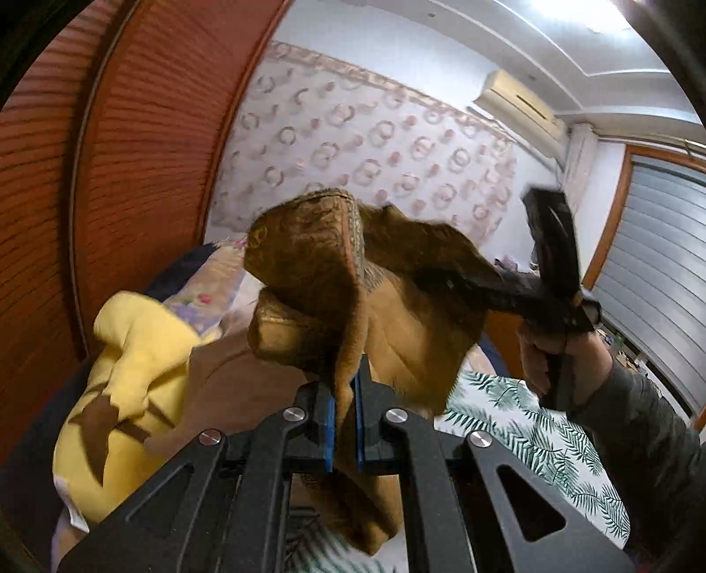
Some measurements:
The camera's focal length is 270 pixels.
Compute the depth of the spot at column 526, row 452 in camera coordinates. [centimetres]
Roughly 28.4cm from the viewpoint.
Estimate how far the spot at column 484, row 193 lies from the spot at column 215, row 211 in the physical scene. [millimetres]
It comes to 2077mm.
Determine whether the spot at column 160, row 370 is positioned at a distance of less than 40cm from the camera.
Yes
